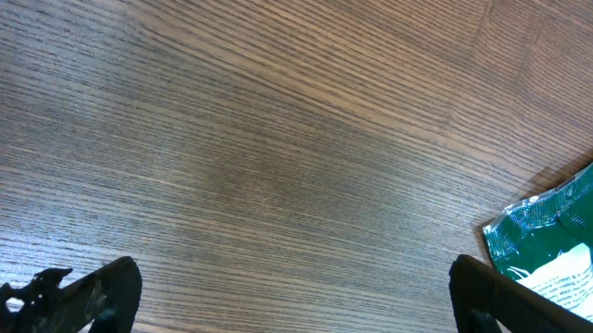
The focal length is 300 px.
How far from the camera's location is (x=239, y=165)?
14.1 centimetres

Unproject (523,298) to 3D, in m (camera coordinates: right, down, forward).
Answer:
(0.052, 0.031, 0.069)

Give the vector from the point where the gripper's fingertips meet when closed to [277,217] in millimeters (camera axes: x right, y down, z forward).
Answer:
(-9, -9, 54)

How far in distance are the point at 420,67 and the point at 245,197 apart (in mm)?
112

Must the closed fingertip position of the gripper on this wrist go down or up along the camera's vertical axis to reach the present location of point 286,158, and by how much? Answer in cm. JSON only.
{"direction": "up", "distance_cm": 3.8}

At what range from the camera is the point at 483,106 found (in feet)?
0.556

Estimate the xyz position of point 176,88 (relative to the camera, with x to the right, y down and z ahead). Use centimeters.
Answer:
(-5.3, -3.5, 13.1)

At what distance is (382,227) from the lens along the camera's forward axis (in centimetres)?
16.3

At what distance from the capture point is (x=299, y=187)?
0.491ft

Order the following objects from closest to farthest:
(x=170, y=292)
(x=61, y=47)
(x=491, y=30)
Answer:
(x=61, y=47) → (x=170, y=292) → (x=491, y=30)

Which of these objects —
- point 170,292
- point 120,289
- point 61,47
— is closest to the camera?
point 120,289

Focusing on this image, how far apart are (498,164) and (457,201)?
0.034 m

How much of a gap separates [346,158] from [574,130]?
0.506 ft

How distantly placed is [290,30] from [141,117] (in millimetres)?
77

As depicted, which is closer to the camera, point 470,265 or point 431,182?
point 470,265

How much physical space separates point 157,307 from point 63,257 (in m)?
0.046

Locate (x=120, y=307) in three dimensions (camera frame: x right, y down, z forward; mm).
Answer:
(-50, 40, 84)

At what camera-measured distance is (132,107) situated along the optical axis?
0.419 feet

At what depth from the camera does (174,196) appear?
13.6 centimetres

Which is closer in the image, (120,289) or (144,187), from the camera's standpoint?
(120,289)

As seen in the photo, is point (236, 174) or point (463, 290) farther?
point (236, 174)

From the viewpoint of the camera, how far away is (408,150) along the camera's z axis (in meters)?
0.161

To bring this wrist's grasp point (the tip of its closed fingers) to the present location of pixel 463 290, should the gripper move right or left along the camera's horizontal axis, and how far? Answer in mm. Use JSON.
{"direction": "right", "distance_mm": 49}

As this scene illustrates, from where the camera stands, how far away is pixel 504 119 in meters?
0.174

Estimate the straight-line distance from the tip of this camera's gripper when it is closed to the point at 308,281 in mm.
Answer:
68

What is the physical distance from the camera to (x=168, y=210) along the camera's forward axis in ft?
0.447

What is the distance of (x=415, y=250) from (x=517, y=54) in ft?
0.416
